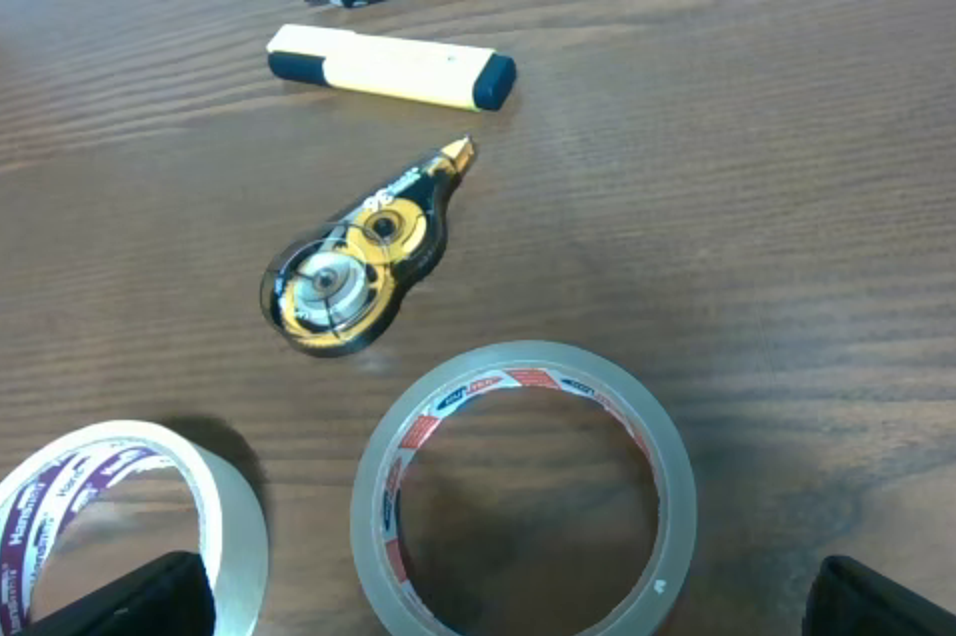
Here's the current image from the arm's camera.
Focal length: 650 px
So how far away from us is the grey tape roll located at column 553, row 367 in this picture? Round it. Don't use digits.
nineteen centimetres

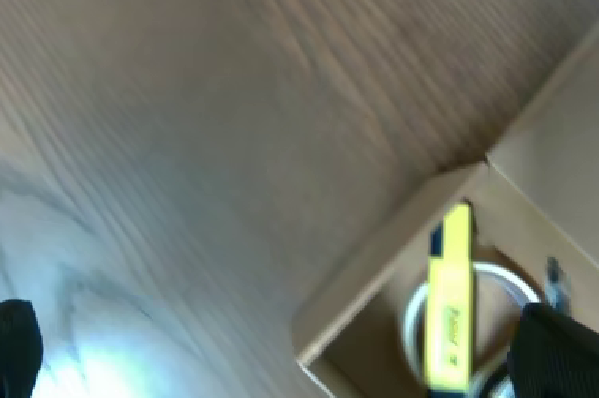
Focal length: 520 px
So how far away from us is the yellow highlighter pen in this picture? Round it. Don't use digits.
thirty centimetres

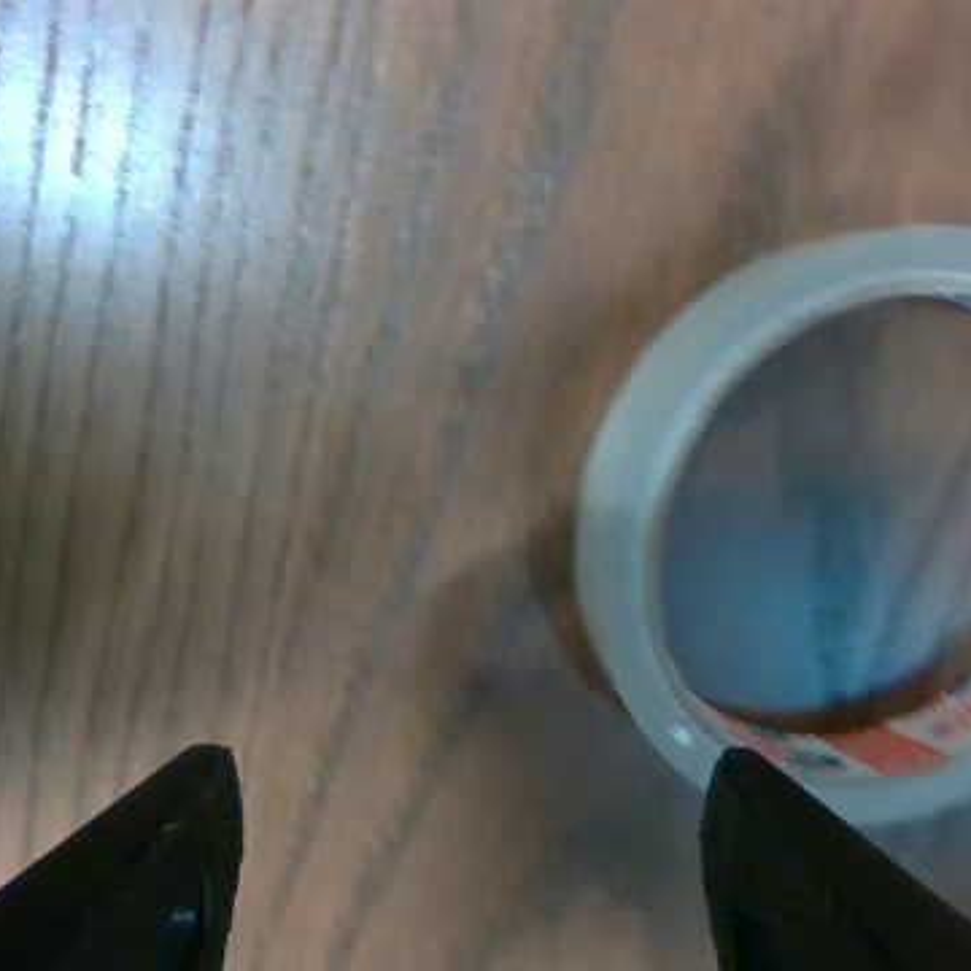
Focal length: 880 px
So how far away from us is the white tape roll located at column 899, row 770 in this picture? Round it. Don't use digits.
fourteen centimetres

